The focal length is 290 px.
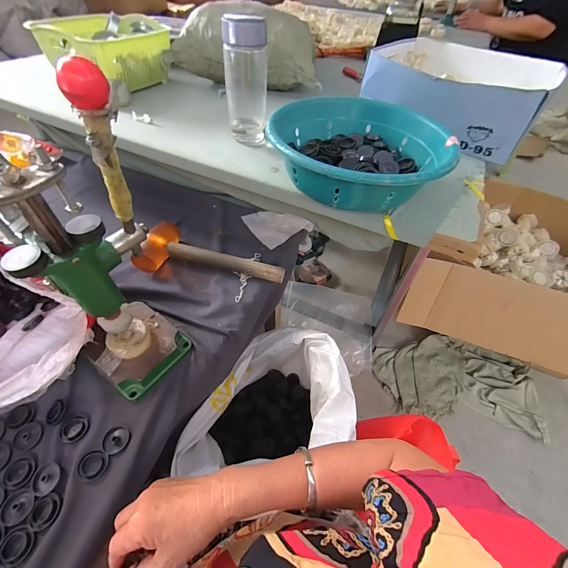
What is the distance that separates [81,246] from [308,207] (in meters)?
0.311

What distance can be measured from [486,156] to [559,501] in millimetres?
944

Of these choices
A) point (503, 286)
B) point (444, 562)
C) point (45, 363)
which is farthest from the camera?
point (503, 286)

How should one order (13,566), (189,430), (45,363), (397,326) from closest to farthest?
(13,566), (45,363), (189,430), (397,326)

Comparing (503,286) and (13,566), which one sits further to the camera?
(503,286)

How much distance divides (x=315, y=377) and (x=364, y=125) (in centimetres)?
47.9

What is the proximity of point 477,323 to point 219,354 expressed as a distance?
80.7 centimetres

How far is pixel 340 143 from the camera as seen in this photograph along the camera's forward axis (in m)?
0.483

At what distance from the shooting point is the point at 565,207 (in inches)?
41.28

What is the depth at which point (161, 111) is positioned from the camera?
623 millimetres

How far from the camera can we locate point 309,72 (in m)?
0.694

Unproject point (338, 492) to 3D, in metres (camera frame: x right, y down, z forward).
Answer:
(0.058, 0.223, 0.305)

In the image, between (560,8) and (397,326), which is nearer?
(397,326)

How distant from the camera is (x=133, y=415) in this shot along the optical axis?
0.408 m

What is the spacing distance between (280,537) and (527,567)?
20.2cm

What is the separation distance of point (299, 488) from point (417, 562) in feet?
0.472

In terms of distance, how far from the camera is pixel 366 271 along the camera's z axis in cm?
124.8

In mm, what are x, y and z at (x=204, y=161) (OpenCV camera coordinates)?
(-138, -212, 497)

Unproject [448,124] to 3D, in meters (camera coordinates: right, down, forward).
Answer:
(0.305, -0.296, 0.530)

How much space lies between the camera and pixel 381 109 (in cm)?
44.2

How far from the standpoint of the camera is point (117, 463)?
0.364 m

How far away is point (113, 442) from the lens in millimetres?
378

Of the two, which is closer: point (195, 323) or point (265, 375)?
point (195, 323)
